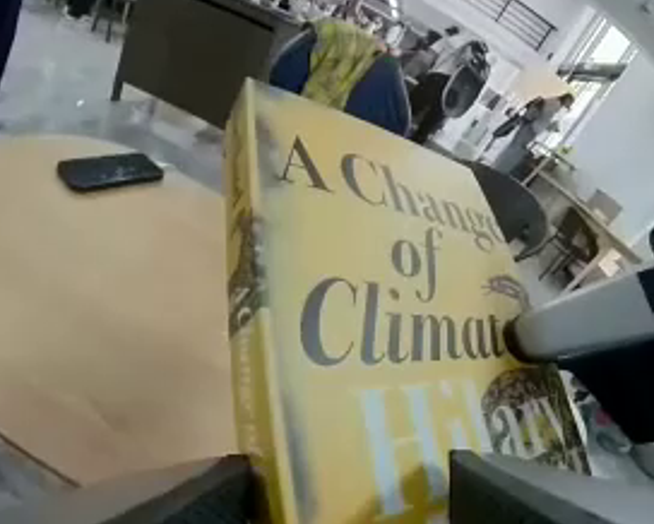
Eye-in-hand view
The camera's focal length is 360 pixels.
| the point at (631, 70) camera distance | 344.8 centimetres |
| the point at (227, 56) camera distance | 160.4 centimetres |
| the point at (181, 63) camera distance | 164.7 centimetres |
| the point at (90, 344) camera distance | 31.7 centimetres |
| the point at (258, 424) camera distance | 9.4 centimetres |
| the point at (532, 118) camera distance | 435.4 centimetres |
